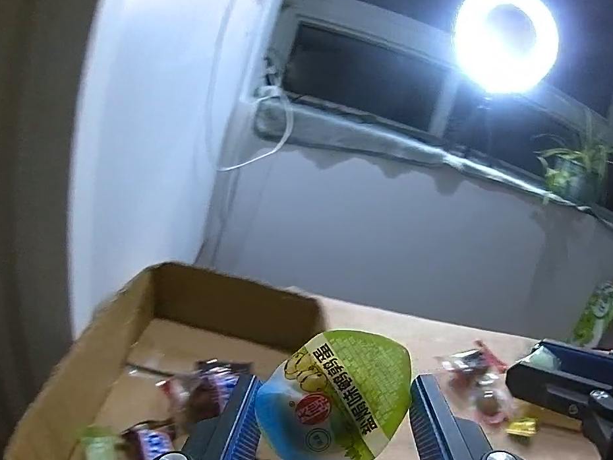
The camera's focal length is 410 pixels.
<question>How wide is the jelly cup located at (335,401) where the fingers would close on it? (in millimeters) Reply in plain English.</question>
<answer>To fit around the jelly cup located at (335,401), the fingers should spread 49 millimeters.</answer>
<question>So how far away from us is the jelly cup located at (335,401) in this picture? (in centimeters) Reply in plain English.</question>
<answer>The jelly cup located at (335,401) has a depth from the camera of 11 centimeters.</answer>
